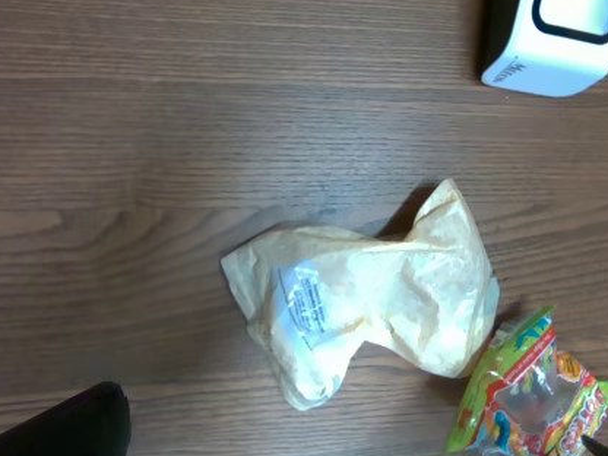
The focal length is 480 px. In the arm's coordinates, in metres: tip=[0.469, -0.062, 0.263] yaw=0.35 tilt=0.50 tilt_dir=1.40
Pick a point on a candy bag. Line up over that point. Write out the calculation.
Candy bag: at (537, 402)
Spot straight below the gripper: (281, 283)
Gap right in the picture ≈ 0.191 m
Gap up in the picture ≈ -0.095 m
Picture right, in the arm's axes = (cos(yaw), sin(yaw)) = (cos(0.35), sin(0.35)) = (0.939, 0.343)
Picture up, in the arm's axes = (-sin(yaw), cos(yaw)) = (-0.343, 0.939)
Move = gap right × picture right + gap up × picture up = 0.191 × (0.939, 0.343) + (-0.095) × (-0.343, 0.939) = (0.212, -0.024) m
Goal = tip + move = (0.469, -0.062) + (0.212, -0.024) = (0.681, -0.086) m
Distance to move = √(0.212² + (-0.024)²) = 0.213 m
Lined up before moving (within 0.02 m)? 0.213 ≥ 0.02, so no
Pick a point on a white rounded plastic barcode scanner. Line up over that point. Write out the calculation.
White rounded plastic barcode scanner: at (560, 16)
Spot straight below the gripper: (281, 283)
Gap right in the picture ≈ 0.188 m
Gap up in the picture ≈ 0.185 m
Picture right, in the arm's axes = (cos(yaw), sin(yaw)) = (cos(0.35), sin(0.35)) = (0.939, 0.343)
Picture up, in the arm's axes = (-sin(yaw), cos(yaw)) = (-0.343, 0.939)
Move = gap right × picture right + gap up × picture up = 0.188 × (0.939, 0.343) + 0.185 × (-0.343, 0.939) = (0.113, 0.238) m
Goal = tip + move = (0.469, -0.062) + (0.113, 0.238) = (0.582, 0.176) m
Distance to move = √(0.113² + 0.238²) = 0.263 m
Lined up before moving (within 0.02 m)? 0.263 ≥ 0.02, so no
